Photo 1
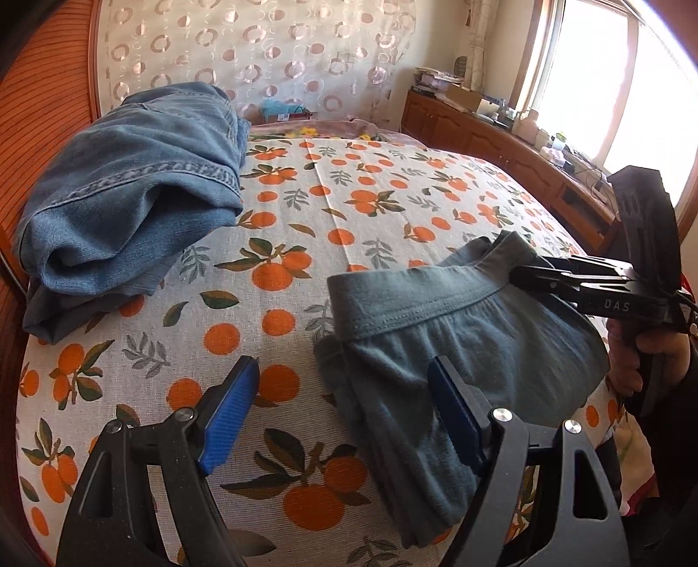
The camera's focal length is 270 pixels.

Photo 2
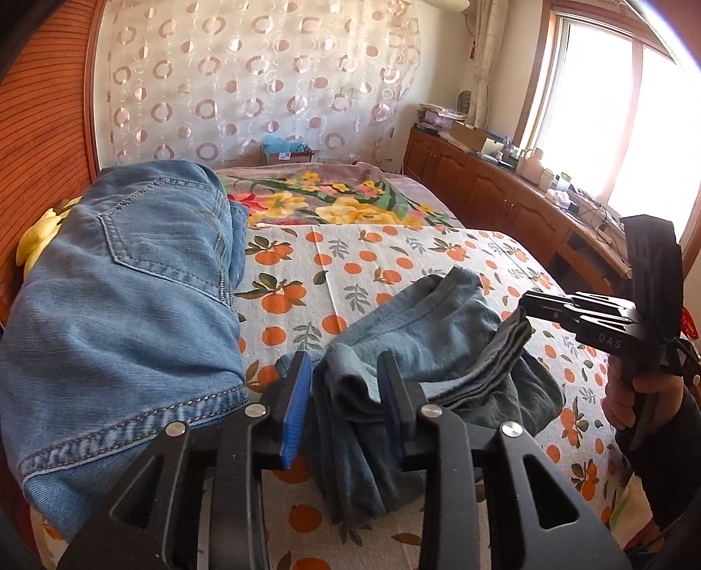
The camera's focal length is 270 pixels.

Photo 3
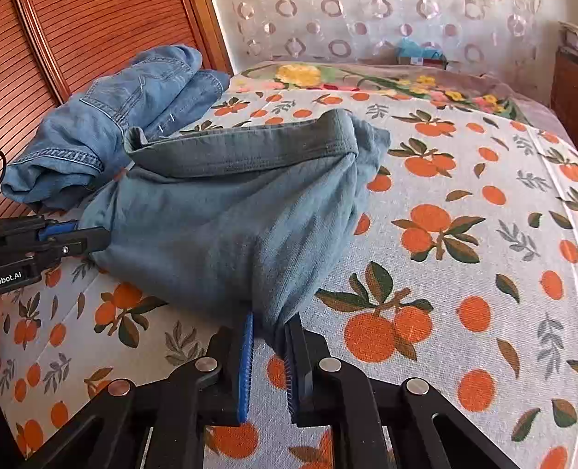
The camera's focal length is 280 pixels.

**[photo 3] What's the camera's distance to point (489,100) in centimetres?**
Somewhere near 80.9 centimeters.

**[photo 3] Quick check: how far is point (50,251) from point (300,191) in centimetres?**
16.9 centimeters or so.

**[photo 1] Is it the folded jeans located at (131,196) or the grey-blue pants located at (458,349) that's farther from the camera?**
That's the grey-blue pants.

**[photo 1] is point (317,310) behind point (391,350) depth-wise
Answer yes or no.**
Yes

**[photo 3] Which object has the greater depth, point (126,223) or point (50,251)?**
Looks like point (126,223).

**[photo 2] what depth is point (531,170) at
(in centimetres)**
Roughly 130.2 centimeters.

